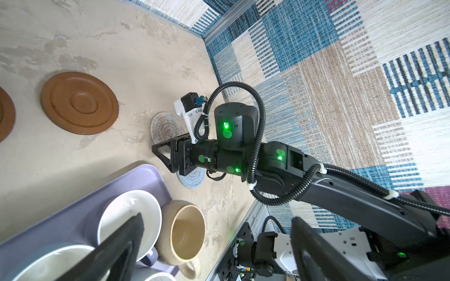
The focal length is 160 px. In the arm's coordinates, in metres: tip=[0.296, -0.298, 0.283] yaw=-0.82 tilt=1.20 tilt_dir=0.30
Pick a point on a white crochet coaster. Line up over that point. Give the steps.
White crochet coaster: pixel (165, 126)
Spot straight below the gripper: (85, 232)
Error right in the image ~ 0.095 m
Error up in the image ~ 0.225 m
Image right, in the arm's axes = (cos(yaw), sin(yaw)) = (cos(-0.82), sin(-0.82)) = (0.682, -0.731)
Image up, in the arm's axes = (-sin(yaw), cos(yaw)) = (0.731, 0.682)
Move = error right * image right + error up * image up = 0.095 * (0.682, -0.731) + 0.225 * (0.731, 0.682) = (0.229, 0.084) m
Target = tip + move = (0.296, -0.298) + (0.229, 0.084) = (0.525, -0.214) m
Distance to move = sqrt(0.229**2 + 0.084**2) = 0.244 m
Lined up before moving (within 0.02 m)? 0.244 >= 0.02, so no
